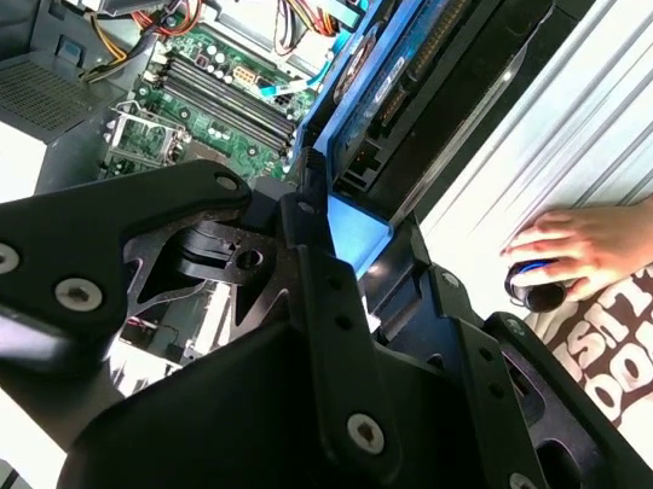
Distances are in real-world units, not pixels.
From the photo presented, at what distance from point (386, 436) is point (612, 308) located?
2.334 feet

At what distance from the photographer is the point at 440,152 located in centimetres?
14.1

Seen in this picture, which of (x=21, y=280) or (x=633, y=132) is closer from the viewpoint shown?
(x=21, y=280)

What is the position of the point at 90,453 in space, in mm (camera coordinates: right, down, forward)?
(-27, 24, 55)

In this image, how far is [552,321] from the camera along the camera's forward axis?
0.775 metres

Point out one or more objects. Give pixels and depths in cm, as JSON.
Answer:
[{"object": "disk", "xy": [419, 79], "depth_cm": 13.0}]

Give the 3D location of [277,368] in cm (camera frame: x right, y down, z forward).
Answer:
(-0.8, 2.0, 7.8)

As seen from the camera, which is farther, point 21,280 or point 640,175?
point 640,175

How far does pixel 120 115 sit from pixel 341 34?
0.729 ft

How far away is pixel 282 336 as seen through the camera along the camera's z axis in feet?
0.278

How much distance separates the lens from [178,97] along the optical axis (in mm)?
452

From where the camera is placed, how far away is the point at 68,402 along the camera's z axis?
0.064m

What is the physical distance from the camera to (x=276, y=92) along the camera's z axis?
0.402 meters

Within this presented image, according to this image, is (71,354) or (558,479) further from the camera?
(558,479)

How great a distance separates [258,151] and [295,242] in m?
0.393

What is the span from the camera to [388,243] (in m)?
0.147

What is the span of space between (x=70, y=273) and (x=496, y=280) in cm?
56.4

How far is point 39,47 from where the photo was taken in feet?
1.454
